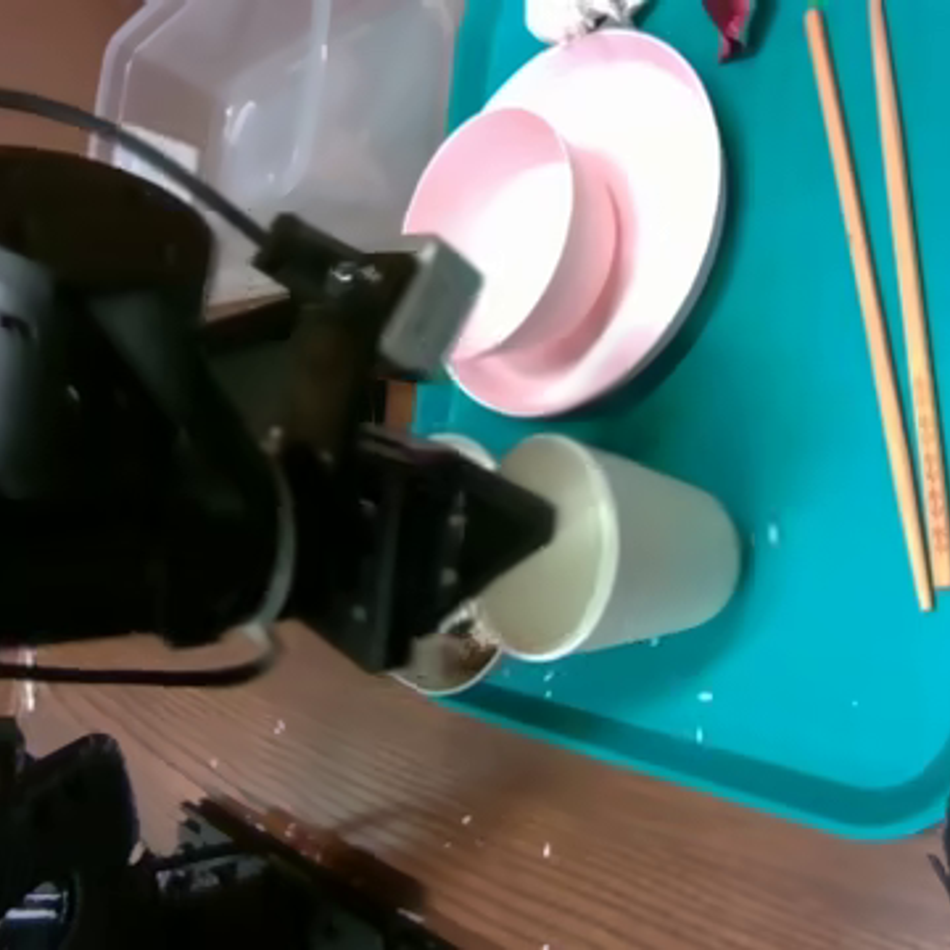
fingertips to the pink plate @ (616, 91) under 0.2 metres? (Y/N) N
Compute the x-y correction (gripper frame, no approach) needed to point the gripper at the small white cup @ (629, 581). 0.030 metres to the right and 0.081 metres down
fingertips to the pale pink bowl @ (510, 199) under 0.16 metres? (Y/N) N
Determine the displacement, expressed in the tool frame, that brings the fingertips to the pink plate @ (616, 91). 0.034 metres to the right, 0.067 metres up and 0.358 metres forward
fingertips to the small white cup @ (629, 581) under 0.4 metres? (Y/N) Y
